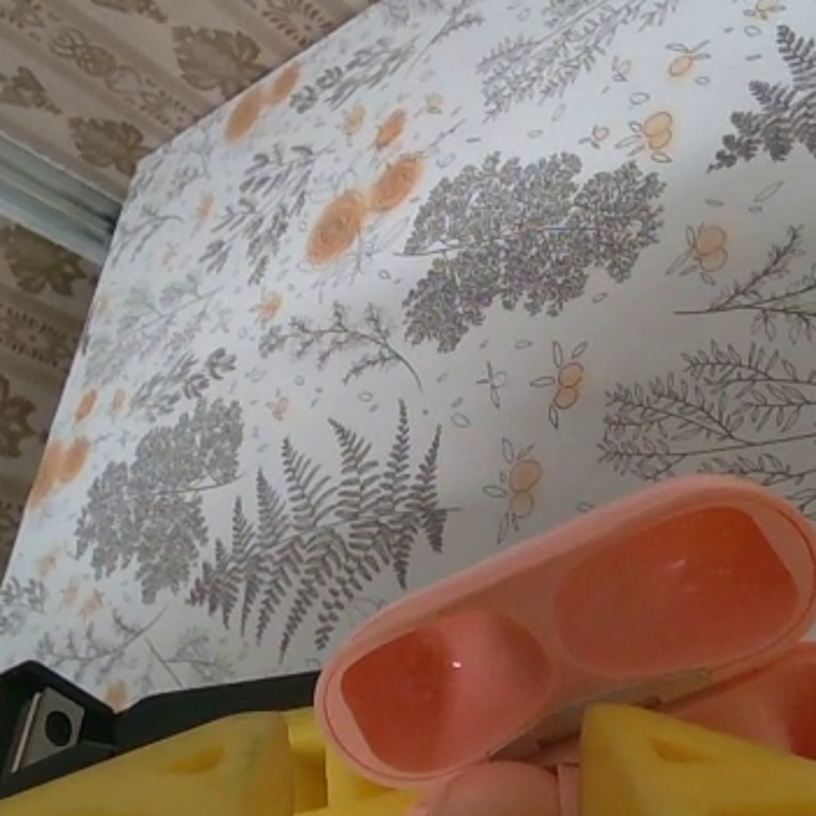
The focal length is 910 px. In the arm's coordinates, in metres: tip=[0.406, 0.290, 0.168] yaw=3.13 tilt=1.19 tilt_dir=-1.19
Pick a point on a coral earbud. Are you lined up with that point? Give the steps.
Coral earbud: at (498, 814)
Going straight down, the gripper lands at: (508, 769)
Gap right in the image ~ -0.001 m
Gap up in the image ~ -0.004 m
Image right, in the arm's axes = (cos(yaw), sin(yaw)) = (cos(3.13), sin(3.13)) = (-1.000, 0.012)
Image up, in the arm's axes = (-sin(yaw), cos(yaw)) = (-0.012, -1.000)
Move = gap right * image right + gap up * image up = -0.001 * (-1.000, 0.012) + (-0.004) * (-0.012, -1.000) = (0.001, 0.004) m
Target = tip + move = (0.406, 0.290) + (0.001, 0.004) = (0.407, 0.294) m
Length of the move = sqrt(0.001**2 + 0.004**2) = 0.004 m
Lined up (within 0.02 m)? 0.004 < 0.02, so yes
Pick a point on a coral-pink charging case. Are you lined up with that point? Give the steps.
Coral-pink charging case: at (675, 603)
Going straight down, the gripper lands at: (508, 769)
Gap right in the image ~ 0.021 m
Gap up in the image ~ 0.015 m
Image right, in the arm's axes = (cos(yaw), sin(yaw)) = (cos(3.13), sin(3.13)) = (-1.000, 0.012)
Image up, in the arm's axes = (-sin(yaw), cos(yaw)) = (-0.012, -1.000)
Move = gap right * image right + gap up * image up = 0.021 * (-1.000, 0.012) + 0.015 * (-0.012, -1.000) = (-0.021, -0.015) m
Target = tip + move = (0.406, 0.290) + (-0.021, -0.015) = (0.385, 0.275) m
Length of the move = sqrt((-0.021)**2 + (-0.015)**2) = 0.026 m
Lined up (within 0.02 m)? 0.026 >= 0.02, so no
